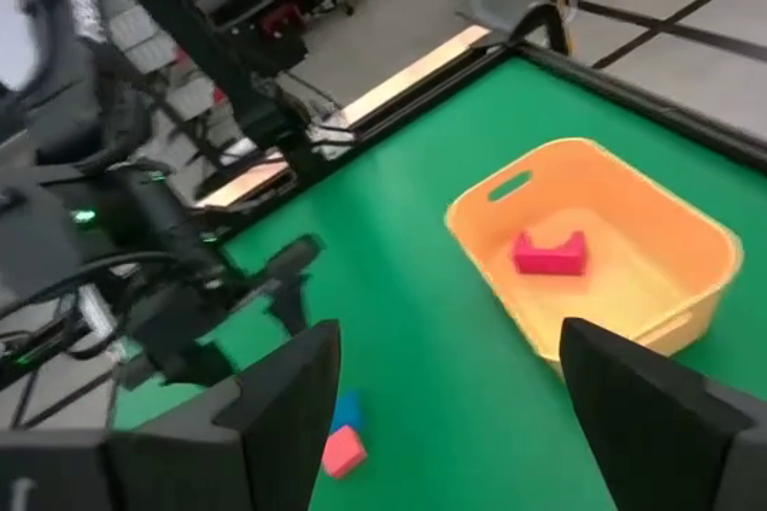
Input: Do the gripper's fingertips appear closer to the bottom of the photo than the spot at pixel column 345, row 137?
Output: Yes.
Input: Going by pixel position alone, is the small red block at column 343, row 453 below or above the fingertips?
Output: In the 2D image, the small red block at column 343, row 453 is below the fingertips.
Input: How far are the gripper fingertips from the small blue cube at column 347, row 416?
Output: Distance is 12.8 inches.
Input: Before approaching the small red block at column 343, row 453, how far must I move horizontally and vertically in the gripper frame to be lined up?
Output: You'd move 2.4 inches to the left and 9.0 inches down.
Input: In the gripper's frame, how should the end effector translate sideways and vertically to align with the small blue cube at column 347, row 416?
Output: The sideways and vertical offset from the gripper's axis to the small blue cube at column 347, row 416 is 2.4 inches to the left and 8.6 inches down.
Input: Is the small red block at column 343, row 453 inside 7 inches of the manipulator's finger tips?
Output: no
